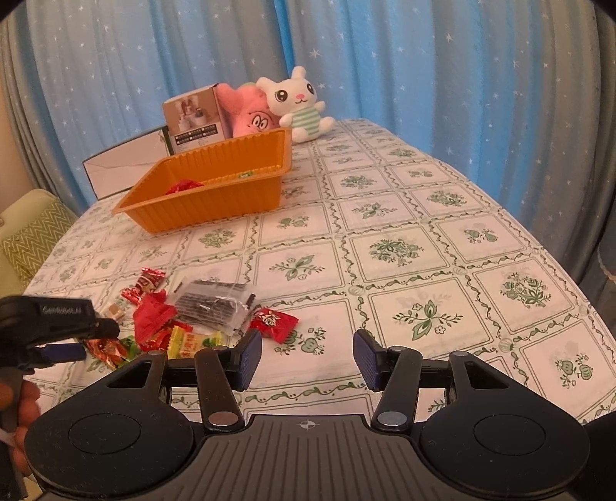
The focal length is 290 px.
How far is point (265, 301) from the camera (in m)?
0.26
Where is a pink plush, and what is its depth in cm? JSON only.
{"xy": [250, 112], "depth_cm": 60.0}
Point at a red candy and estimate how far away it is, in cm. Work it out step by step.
Position in the image: (275, 321)
Opposite edges: (253, 316), (292, 332)
Size in pixels = sqrt((292 - 253)^2 + (332 - 316)^2) = 42 px
True size: about 3.4 cm
Depth = focal length * true size / size in pixels = 290 * 3.4 / 42 = 23.5 cm
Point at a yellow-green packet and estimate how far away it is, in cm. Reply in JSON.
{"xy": [192, 340], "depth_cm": 21.3}
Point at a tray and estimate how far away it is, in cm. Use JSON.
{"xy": [216, 189], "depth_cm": 34.4}
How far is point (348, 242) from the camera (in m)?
0.30
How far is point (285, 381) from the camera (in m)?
0.19
